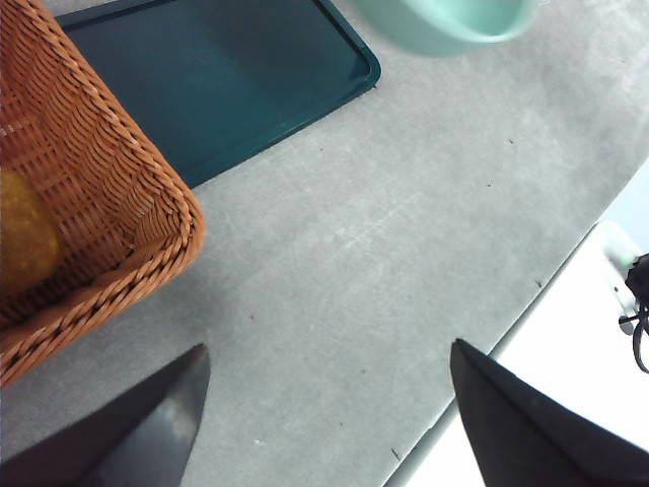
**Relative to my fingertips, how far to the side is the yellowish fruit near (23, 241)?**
16.3 cm left

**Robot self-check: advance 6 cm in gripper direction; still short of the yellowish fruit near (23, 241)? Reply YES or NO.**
YES

